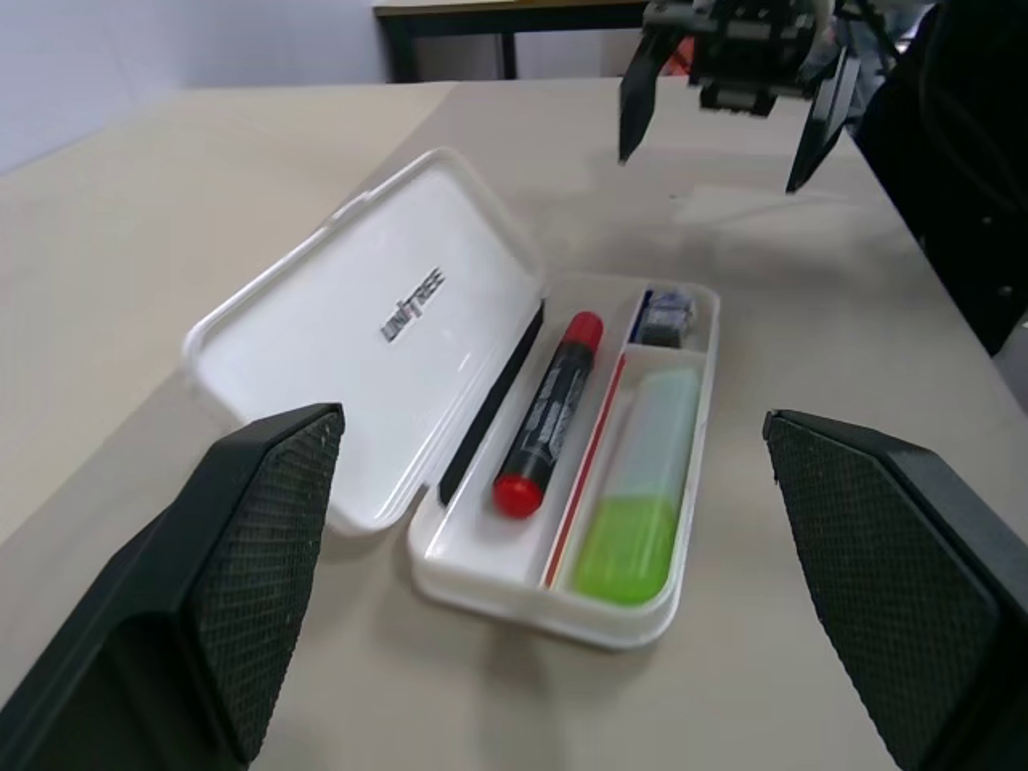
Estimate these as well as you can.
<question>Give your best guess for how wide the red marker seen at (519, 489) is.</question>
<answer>Approx. 16 millimeters.</answer>
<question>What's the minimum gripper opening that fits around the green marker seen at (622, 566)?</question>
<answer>Approx. 26 millimeters.</answer>
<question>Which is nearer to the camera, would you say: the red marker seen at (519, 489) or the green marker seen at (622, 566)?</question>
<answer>The green marker.</answer>
